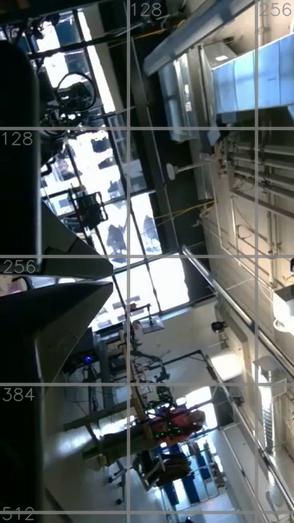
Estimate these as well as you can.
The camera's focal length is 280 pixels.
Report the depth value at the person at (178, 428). approximately 11.9 ft
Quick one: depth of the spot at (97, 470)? approximately 11.4 ft
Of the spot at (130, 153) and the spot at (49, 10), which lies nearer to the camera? the spot at (49, 10)
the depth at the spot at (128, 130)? approximately 13.4 ft
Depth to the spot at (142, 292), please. approximately 15.4 ft
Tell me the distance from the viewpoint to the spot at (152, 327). approximately 14.9 ft
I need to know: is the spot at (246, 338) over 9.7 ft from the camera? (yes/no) yes
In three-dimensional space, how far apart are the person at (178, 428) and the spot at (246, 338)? approximately 5.6 ft
